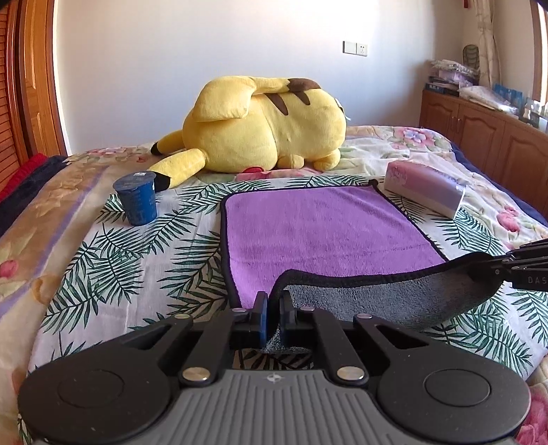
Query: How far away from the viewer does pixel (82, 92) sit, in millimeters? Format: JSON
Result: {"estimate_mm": 1135}
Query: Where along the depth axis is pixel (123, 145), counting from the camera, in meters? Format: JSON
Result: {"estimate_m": 1.400}
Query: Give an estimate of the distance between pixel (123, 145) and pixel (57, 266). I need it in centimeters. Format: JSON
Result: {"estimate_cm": 139.8}
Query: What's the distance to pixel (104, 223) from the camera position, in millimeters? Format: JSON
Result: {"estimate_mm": 342}
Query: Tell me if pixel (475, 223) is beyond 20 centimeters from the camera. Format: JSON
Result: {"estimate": true}
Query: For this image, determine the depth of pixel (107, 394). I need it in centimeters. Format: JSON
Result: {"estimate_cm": 4.2}
